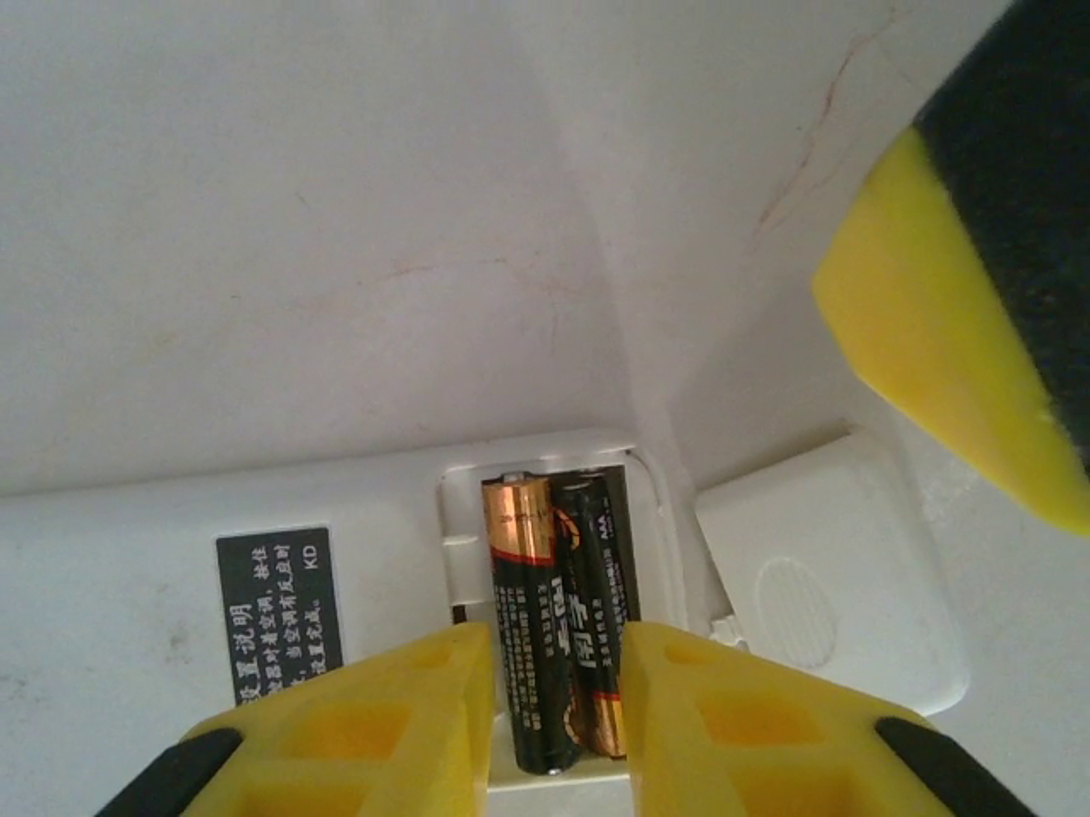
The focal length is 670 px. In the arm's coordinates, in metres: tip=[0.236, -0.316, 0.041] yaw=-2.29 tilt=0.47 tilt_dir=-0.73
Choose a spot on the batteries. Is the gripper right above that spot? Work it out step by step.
Batteries: at (559, 596)
Where the gripper would land: (556, 645)
Error right in the picture ≈ 0.000 m
Error up in the picture ≈ 0.007 m
Picture right, in the arm's axes = (cos(yaw), sin(yaw)) = (cos(-2.29), sin(-2.29)) = (-0.659, -0.752)
Picture up, in the arm's axes = (-sin(yaw), cos(yaw)) = (0.752, -0.659)
Move = error right × picture right + error up × picture up = 0.000 × (-0.659, -0.752) + 0.007 × (0.752, -0.659) = (0.005, -0.005) m
Goal = tip + move = (0.236, -0.316) + (0.005, -0.005) = (0.241, -0.321) m
Length of the move = √(0.005² + (-0.005)²) = 0.007 m
Lined up (within 0.02 m)? 0.007 < 0.02, so yes
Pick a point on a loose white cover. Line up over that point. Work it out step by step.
Loose white cover: at (830, 571)
Where the gripper would land: (556, 645)
Error right in the picture ≈ 0.045 m
Error up in the picture ≈ 0.008 m
Picture right, in the arm's axes = (cos(yaw), sin(yaw)) = (cos(-2.29), sin(-2.29)) = (-0.659, -0.752)
Picture up, in the arm's axes = (-sin(yaw), cos(yaw)) = (0.752, -0.659)
Move = error right × picture right + error up × picture up = 0.045 × (-0.659, -0.752) + 0.008 × (0.752, -0.659) = (-0.024, -0.039) m
Goal = tip + move = (0.236, -0.316) + (-0.024, -0.039) = (0.212, -0.355) m
Length of the move = √((-0.024)² + (-0.039)²) = 0.046 m
Lined up already (within 0.02 m)? 0.046 ≥ 0.02, so no
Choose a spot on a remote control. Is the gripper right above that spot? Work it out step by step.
Remote control: at (120, 579)
Where the gripper would land: (556, 645)
Error right in the picture ≈ -0.066 m
Error up in the picture ≈ 0.010 m
Picture right, in the arm's axes = (cos(yaw), sin(yaw)) = (cos(-2.29), sin(-2.29)) = (-0.659, -0.752)
Picture up, in the arm's axes = (-sin(yaw), cos(yaw)) = (0.752, -0.659)
Move = error right × picture right + error up × picture up = -0.066 × (-0.659, -0.752) + 0.010 × (0.752, -0.659) = (0.051, 0.043) m
Goal = tip + move = (0.236, -0.316) + (0.051, 0.043) = (0.287, -0.273) m
Length of the move = √(0.051² + 0.043²) = 0.067 m
Lined up (within 0.02 m)? 0.067 ≥ 0.02, so no
